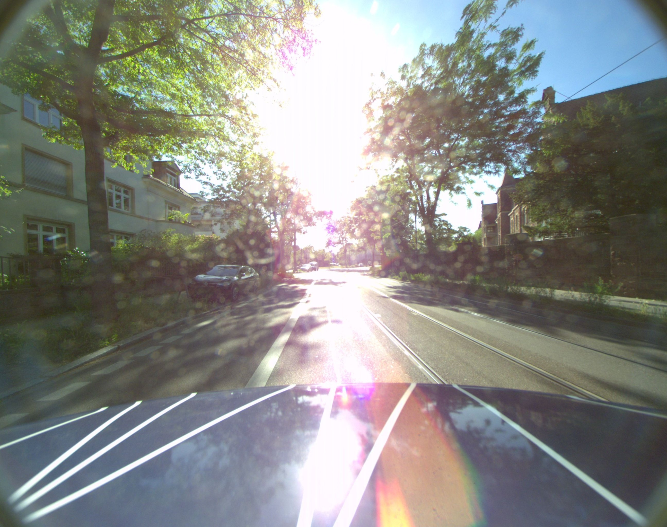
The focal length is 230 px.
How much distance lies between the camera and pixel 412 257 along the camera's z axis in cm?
2754

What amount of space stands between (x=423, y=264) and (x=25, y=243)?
89.0 ft

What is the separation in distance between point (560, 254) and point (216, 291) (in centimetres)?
1484

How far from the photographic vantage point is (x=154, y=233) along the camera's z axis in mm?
18232

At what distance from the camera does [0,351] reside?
4072 mm

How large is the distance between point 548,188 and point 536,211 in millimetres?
5327

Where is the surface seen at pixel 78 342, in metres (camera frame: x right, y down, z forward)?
(-5.19, 1.53, 4.74)

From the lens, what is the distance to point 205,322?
7.24 metres

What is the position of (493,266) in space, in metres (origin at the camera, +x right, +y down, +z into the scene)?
(9.75, 0.03, 14.34)

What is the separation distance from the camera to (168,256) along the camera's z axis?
44.5ft

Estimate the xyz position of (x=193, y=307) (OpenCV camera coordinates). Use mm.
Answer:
(-4817, 1389, 7967)

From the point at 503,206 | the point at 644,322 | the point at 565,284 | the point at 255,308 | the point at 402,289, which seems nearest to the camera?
the point at 644,322

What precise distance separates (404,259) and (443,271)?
10.1 meters

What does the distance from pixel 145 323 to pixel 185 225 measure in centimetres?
1734

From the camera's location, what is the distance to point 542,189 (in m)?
13.4

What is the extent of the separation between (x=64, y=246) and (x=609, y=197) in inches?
1186

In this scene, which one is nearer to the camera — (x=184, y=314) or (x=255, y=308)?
(x=184, y=314)

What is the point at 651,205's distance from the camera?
10718mm

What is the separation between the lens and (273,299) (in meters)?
11.4

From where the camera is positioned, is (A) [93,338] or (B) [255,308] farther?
(B) [255,308]

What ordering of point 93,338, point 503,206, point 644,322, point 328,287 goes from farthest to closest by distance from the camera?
1. point 503,206
2. point 328,287
3. point 644,322
4. point 93,338

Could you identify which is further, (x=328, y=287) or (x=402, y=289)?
(x=328, y=287)

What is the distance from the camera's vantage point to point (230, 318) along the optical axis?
7.69m
